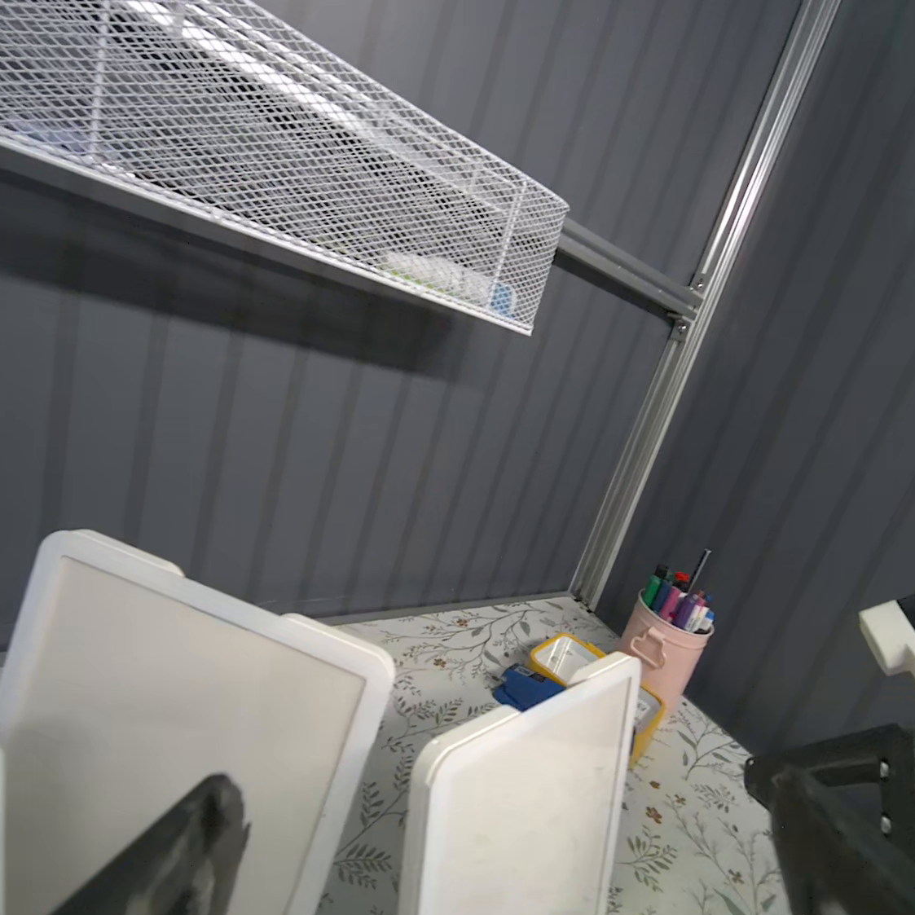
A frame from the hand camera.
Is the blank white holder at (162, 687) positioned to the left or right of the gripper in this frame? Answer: left
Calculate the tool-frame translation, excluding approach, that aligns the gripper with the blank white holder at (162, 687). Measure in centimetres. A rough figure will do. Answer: left by 15, down by 9
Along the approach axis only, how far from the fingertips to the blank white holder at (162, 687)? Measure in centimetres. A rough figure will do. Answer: 12
